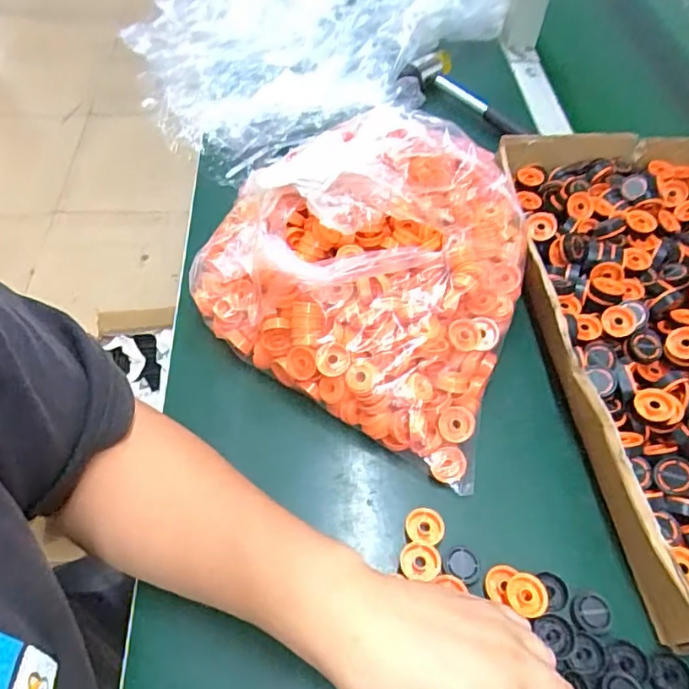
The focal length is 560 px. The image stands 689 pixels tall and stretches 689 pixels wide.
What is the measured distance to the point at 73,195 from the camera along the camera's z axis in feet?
5.652

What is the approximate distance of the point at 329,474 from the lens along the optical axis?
1.374 feet

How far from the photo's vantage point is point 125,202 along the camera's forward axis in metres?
1.704

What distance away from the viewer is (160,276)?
154.8 cm

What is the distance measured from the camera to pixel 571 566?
1.260ft

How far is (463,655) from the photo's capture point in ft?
0.899

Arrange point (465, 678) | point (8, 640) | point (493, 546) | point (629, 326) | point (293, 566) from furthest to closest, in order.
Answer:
point (629, 326) > point (493, 546) > point (293, 566) > point (465, 678) > point (8, 640)

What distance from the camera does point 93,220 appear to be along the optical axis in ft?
5.582

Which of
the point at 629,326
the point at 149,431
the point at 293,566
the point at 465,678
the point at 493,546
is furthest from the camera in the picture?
the point at 629,326

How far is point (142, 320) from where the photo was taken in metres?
1.216

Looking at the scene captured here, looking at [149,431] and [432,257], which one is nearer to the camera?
[149,431]

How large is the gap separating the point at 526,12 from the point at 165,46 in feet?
1.541

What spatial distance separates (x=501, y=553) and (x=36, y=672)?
0.285 metres

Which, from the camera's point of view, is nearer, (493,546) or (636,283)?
(493,546)

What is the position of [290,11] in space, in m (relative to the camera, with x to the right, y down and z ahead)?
(-0.062, -0.383, 0.648)

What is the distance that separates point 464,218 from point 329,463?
0.219m

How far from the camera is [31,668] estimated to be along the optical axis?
0.808 ft

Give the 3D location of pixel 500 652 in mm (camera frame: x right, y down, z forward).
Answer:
(77, 153, 280)

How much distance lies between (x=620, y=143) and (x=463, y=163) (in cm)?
20.7

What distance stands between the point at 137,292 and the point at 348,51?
1075 mm

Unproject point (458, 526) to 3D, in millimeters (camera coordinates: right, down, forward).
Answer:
(82, 130, 404)

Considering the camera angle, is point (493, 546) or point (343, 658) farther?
point (493, 546)

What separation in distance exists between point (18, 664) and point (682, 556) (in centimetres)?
36.8
